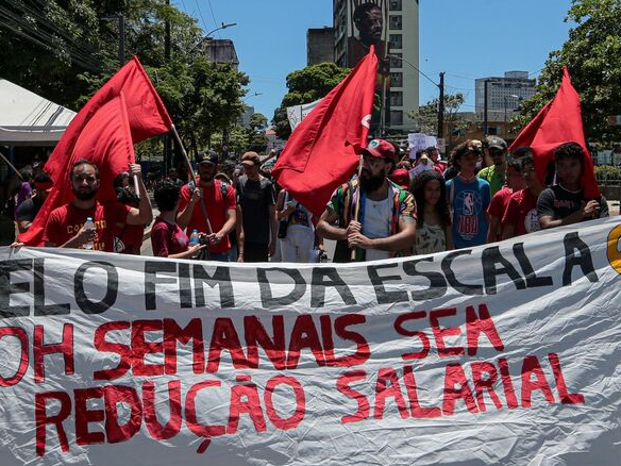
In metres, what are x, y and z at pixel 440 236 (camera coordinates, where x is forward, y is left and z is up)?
(6.26, -0.97, -0.03)

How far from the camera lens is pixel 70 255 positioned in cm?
431

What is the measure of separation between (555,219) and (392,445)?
225cm

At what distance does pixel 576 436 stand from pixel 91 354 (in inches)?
98.2

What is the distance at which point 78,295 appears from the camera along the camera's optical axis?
13.8 feet

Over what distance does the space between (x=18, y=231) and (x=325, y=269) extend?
7.32m

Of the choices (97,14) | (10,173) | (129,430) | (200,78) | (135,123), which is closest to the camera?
(129,430)

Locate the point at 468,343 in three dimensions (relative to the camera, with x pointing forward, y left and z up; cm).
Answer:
(446, -84, -59)

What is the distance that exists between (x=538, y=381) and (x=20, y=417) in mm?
2629

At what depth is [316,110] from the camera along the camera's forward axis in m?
6.37

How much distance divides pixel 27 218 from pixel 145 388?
21.6 feet

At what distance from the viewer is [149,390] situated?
4.04m

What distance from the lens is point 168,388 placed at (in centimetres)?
406

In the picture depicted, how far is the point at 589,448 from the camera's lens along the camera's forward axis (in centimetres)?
430

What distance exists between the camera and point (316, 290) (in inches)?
175

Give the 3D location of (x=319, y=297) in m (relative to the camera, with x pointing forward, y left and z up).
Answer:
(4.42, -0.05, -0.34)

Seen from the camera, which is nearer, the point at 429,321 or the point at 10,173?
the point at 429,321

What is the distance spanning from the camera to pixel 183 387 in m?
4.07

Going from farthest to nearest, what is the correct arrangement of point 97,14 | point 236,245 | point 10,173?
point 97,14
point 10,173
point 236,245

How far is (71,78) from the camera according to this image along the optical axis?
29100mm

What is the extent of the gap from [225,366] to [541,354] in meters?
1.69

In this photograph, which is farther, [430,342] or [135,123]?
[135,123]

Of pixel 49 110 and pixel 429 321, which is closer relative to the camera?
pixel 429 321
